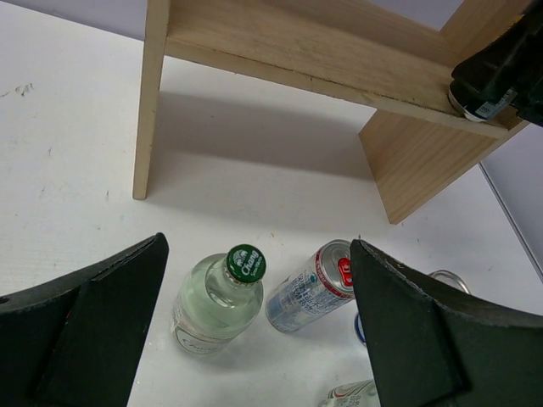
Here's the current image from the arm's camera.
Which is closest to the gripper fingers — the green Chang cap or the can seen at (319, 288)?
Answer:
The green Chang cap
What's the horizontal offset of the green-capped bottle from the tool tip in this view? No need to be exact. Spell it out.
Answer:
Left: three centimetres
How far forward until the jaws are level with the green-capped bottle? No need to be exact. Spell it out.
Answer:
Two centimetres
